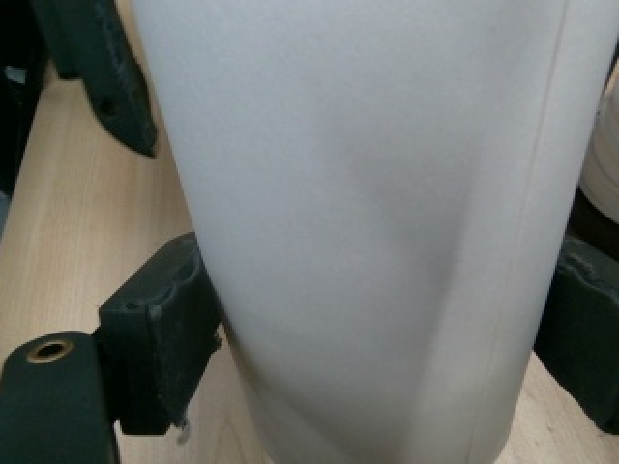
From the lens, pixel (260,271) is about 67 mm away.
Of pixel (22,231) and pixel (310,350), the camera is closer to pixel (310,350).
The segment joining pixel (215,142) and pixel (130,161) has a length of 242 mm.
For pixel (76,113) versus pixel (176,223), closer to the camera is pixel (176,223).
